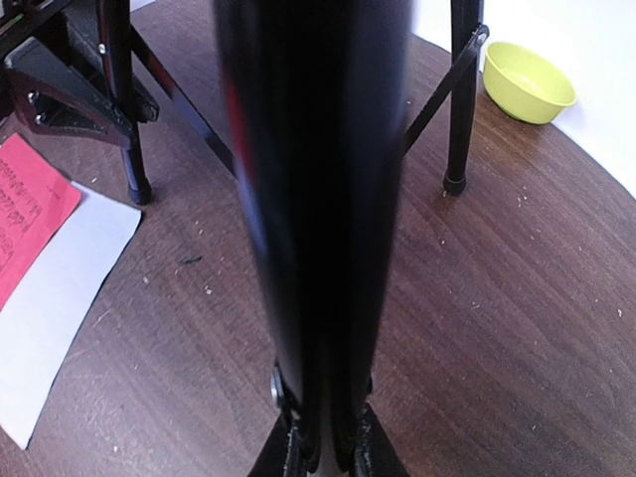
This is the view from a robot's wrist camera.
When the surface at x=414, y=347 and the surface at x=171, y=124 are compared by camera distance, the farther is the surface at x=171, y=124.
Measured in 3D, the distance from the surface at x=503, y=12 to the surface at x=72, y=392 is 21.6 inches.
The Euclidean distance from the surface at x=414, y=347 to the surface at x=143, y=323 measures 6.9 inches.
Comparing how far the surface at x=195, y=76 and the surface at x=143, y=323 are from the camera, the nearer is the surface at x=143, y=323.
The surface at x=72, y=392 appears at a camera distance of 6.6 inches.
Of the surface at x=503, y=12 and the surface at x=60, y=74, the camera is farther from the surface at x=503, y=12.
